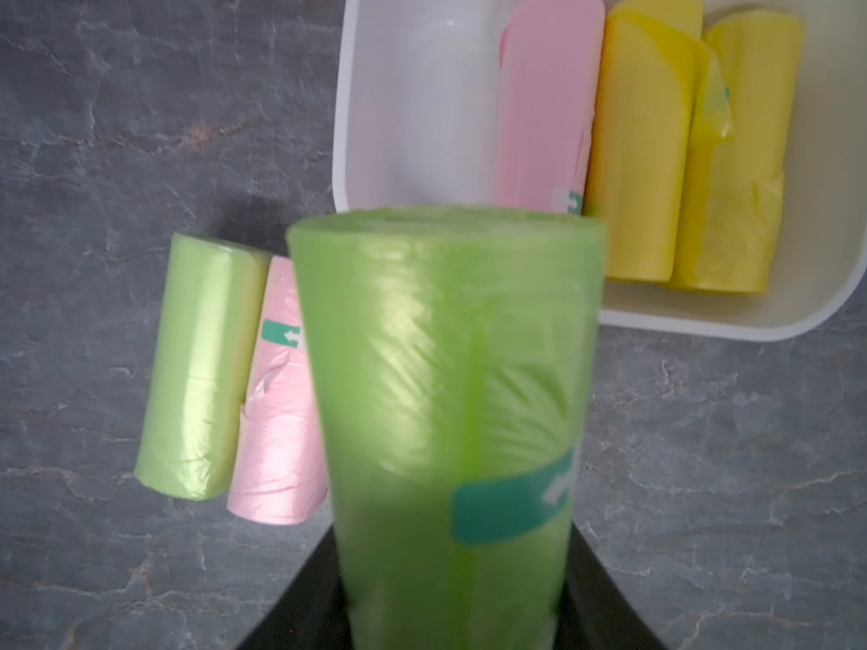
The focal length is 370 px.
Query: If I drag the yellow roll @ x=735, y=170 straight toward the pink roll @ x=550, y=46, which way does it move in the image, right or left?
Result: Left.
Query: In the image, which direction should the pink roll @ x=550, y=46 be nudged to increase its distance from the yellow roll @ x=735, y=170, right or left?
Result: Left.
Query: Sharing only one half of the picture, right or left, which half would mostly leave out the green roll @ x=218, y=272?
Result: Right.
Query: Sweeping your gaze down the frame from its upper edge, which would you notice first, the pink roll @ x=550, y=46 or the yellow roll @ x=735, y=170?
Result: The pink roll.
